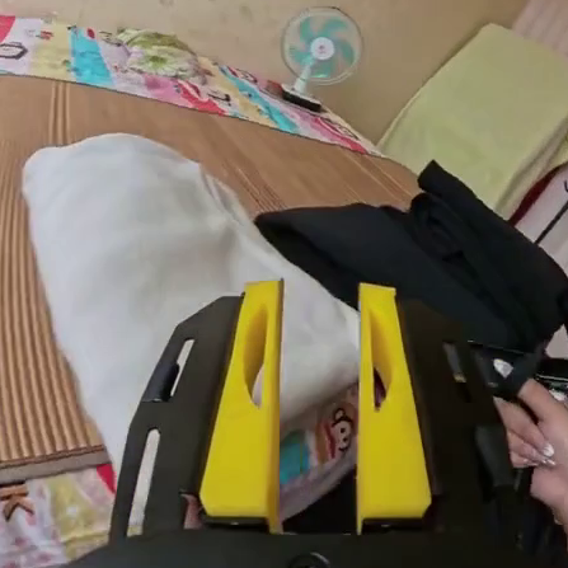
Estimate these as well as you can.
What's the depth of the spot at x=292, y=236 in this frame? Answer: 59.0 cm
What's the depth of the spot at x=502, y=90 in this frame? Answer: 224.8 cm
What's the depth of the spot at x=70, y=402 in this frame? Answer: 28.3 cm
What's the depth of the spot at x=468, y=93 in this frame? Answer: 242.2 cm
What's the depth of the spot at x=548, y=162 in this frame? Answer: 221.5 cm
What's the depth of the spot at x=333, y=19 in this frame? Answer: 166.3 cm
